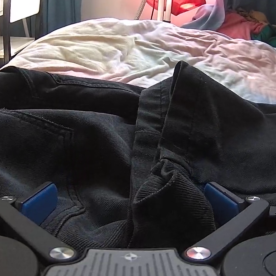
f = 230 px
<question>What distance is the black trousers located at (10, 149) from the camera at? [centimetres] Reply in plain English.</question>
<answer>The black trousers located at (10, 149) sits about 16.9 centimeters away.</answer>
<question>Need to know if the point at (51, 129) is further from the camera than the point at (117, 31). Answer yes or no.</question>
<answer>no</answer>
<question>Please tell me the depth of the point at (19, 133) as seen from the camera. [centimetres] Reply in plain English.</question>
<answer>The depth is 17.8 centimeters.</answer>
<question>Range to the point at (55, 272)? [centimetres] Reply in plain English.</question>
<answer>It's 5.2 centimeters away.</answer>
